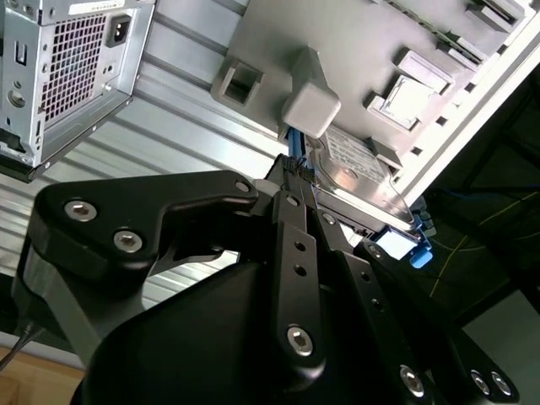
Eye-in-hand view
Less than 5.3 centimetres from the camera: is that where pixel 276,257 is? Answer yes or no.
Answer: no
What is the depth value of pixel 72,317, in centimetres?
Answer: Close to 6.7 centimetres.
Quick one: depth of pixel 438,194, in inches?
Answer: I'd estimate 50.7 inches.
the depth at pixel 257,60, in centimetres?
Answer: Close to 31.9 centimetres.
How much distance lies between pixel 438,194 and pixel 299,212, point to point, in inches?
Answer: It's about 52.5 inches.
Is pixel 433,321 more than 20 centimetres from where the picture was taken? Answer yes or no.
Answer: no
